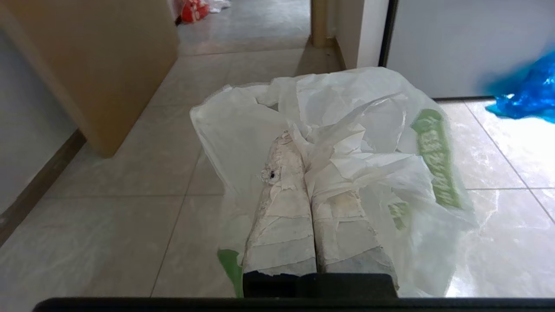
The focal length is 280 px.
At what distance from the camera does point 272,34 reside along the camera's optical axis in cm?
209.5

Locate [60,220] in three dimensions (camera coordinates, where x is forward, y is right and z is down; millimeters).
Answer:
(1011, -792, 229)

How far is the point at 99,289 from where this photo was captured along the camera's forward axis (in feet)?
2.667

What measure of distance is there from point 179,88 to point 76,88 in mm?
623

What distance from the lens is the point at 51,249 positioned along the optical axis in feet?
3.042

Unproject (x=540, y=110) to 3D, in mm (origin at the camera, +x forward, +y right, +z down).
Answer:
(1204, 1137, -204)

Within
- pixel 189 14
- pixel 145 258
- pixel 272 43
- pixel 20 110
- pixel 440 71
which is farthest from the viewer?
pixel 189 14

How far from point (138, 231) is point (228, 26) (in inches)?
74.57

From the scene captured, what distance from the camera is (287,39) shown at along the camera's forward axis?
6.574 feet

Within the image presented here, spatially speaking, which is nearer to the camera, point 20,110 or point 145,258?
point 145,258

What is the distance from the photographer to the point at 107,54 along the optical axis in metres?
1.215

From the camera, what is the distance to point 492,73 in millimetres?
1231

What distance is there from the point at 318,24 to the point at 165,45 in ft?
3.203

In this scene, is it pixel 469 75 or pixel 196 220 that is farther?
pixel 469 75

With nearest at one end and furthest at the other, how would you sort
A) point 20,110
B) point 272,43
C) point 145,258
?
point 145,258 < point 20,110 < point 272,43

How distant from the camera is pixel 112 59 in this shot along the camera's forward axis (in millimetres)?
1253

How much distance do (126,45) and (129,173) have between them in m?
0.657

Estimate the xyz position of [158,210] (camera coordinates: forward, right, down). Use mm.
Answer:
(1007, -429, 189)

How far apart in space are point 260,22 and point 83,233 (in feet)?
6.526

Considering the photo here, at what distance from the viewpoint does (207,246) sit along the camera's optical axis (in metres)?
0.888

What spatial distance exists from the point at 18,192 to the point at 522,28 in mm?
2027

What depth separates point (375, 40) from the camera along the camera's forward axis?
3.891 ft

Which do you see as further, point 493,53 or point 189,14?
point 189,14
